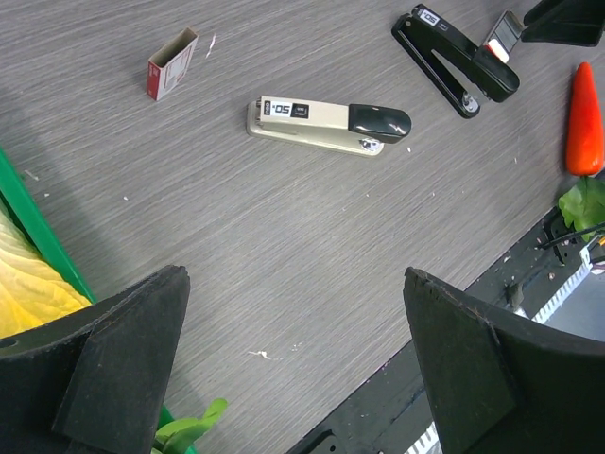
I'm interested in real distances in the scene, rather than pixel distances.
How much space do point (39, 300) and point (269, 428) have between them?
24.2cm

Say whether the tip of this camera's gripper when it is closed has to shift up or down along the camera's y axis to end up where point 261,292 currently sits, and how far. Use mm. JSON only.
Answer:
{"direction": "down", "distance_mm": 43}

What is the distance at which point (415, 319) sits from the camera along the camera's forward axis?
0.134 meters

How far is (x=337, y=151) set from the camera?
391 millimetres

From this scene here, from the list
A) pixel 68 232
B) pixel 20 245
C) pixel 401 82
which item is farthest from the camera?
pixel 401 82

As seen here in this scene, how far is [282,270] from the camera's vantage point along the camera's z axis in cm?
36.5

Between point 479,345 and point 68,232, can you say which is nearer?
point 479,345

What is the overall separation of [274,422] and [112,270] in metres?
0.209

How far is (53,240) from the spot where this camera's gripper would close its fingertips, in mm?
178

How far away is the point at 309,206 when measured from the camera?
378mm

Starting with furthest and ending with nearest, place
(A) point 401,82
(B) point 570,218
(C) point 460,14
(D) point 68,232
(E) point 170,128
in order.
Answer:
(B) point 570,218
(C) point 460,14
(A) point 401,82
(E) point 170,128
(D) point 68,232

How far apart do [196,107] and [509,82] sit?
334 millimetres

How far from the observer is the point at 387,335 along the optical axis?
1.362 feet

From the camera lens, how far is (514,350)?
74 millimetres

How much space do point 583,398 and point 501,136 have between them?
0.516 m

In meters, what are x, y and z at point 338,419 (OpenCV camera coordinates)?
(0.037, 0.200, 0.387)

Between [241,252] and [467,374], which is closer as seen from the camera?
[467,374]

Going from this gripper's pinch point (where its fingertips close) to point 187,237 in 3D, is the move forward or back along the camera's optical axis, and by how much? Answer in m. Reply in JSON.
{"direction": "forward", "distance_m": 0.179}

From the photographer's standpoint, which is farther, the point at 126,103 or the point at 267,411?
the point at 267,411

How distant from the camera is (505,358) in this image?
77 mm

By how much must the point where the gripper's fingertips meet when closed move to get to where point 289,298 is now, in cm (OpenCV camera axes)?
(-1.0, 5.0, 21.8)

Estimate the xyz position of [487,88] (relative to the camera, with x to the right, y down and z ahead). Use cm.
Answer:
(20.8, -15.9, 41.5)

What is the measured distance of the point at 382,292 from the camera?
41.3 centimetres

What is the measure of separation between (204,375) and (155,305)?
0.248 meters

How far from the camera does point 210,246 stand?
1.105 ft

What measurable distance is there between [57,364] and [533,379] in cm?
8.8

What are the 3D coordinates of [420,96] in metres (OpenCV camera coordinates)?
(0.139, -0.158, 0.440)
